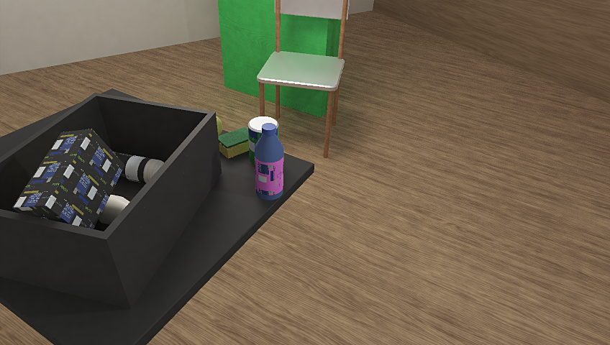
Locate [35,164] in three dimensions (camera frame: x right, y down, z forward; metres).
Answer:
(-0.530, -0.016, 0.814)

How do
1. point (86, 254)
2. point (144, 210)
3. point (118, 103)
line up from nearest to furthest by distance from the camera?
point (86, 254) → point (144, 210) → point (118, 103)

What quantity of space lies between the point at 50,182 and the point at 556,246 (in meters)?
2.070

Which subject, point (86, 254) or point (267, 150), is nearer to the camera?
point (86, 254)

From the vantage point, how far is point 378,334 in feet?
5.051

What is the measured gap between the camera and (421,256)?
72.97 inches

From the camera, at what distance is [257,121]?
39.70 inches

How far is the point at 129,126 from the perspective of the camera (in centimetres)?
98.1

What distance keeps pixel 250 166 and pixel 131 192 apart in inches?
11.15

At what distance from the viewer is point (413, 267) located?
5.923 ft

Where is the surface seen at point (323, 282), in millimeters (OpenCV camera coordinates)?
(76, 458, 1717)

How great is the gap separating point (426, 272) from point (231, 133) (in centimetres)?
112.9

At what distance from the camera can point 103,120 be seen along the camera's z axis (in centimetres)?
98.9

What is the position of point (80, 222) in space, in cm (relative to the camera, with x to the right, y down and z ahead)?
(-36.2, 8.1, 66.7)

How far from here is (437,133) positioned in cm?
271.7

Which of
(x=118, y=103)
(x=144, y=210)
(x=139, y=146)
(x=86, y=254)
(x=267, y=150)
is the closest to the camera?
(x=86, y=254)

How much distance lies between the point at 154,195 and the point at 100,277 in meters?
0.155

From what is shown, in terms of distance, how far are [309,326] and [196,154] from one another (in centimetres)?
96.4

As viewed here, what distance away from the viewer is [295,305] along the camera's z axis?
162.6 centimetres

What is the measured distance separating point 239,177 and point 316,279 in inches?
34.15

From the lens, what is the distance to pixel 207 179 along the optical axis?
0.936 meters

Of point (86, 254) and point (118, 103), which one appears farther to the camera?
point (118, 103)
